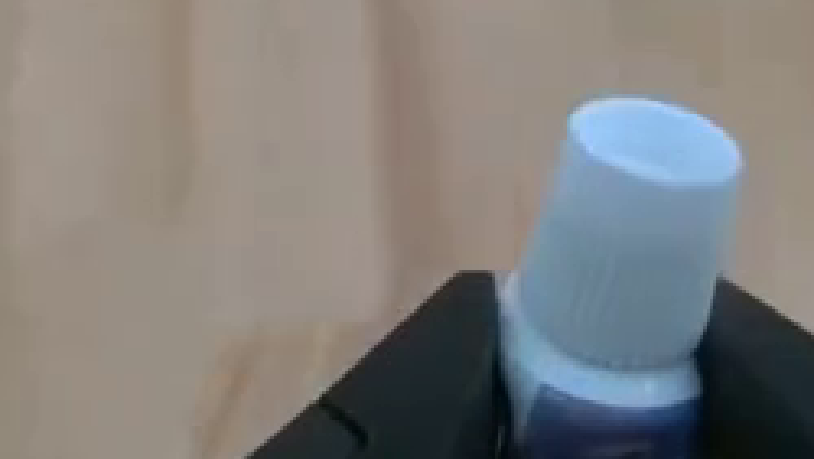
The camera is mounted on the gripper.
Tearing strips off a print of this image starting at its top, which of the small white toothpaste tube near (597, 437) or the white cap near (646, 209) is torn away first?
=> the white cap
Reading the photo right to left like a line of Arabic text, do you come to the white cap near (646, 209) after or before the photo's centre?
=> before
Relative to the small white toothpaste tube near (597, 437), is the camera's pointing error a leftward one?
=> yes
